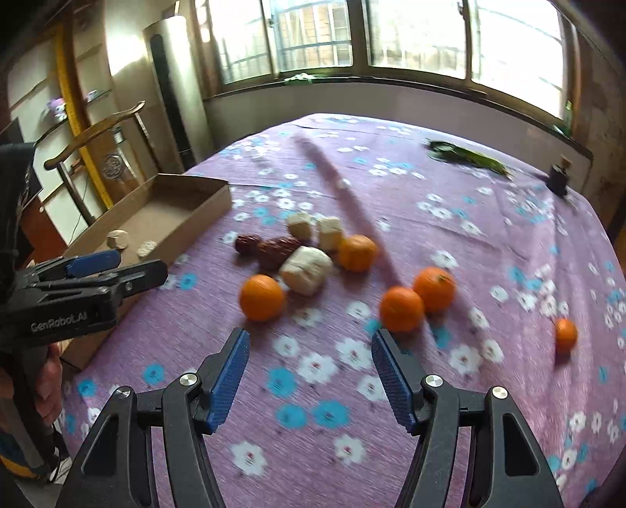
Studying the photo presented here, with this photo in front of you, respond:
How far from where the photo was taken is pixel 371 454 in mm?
113

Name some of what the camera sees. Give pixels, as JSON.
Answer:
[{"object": "small orange", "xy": [565, 333]}]

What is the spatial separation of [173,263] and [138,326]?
87mm

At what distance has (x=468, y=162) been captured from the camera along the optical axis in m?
0.367

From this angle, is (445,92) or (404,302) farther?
(445,92)

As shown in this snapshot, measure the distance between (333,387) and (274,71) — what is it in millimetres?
1845

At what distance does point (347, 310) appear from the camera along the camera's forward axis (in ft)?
0.616

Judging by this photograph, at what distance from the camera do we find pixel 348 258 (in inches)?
7.96

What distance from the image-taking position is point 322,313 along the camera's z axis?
189mm

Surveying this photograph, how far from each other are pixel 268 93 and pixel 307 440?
178.0cm

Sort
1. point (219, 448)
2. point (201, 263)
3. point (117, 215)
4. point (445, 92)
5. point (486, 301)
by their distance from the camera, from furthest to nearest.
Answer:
point (445, 92) > point (117, 215) > point (201, 263) > point (486, 301) > point (219, 448)

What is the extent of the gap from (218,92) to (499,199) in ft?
7.199

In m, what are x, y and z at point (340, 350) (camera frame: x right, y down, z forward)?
(0.023, 0.058, 0.166)

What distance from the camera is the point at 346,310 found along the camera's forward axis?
0.617ft

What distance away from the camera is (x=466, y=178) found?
32.2 cm

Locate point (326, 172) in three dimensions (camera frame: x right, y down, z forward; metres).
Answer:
(0.026, -0.147, 0.341)

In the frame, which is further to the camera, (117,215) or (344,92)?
(344,92)

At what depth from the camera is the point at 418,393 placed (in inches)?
2.68
